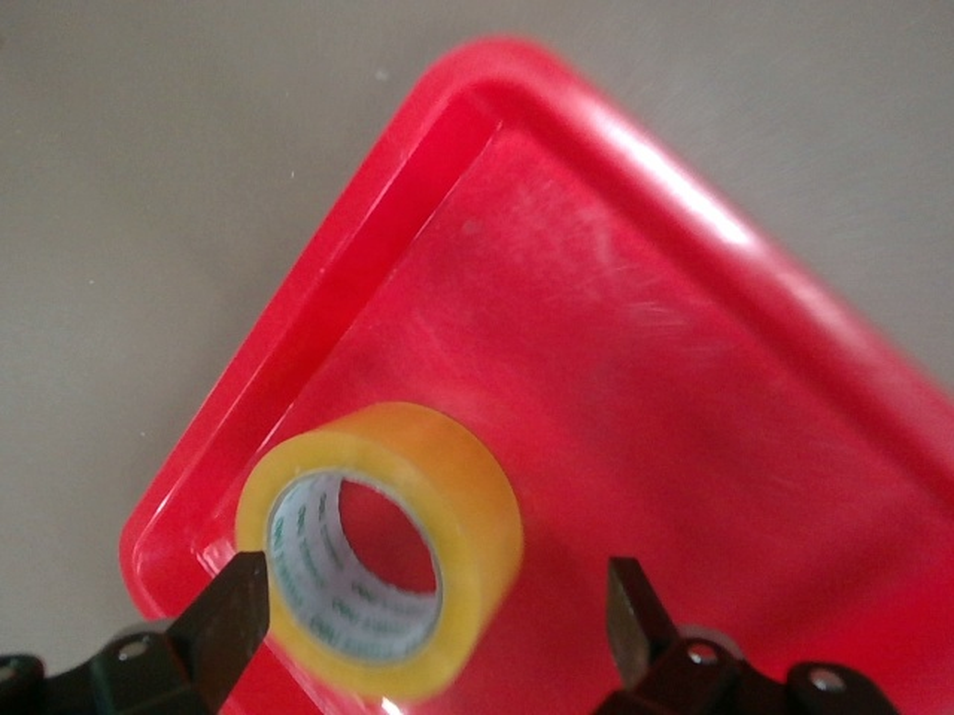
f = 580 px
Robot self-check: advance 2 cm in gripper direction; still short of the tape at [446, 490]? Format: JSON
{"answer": true}
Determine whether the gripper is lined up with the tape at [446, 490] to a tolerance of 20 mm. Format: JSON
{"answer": true}
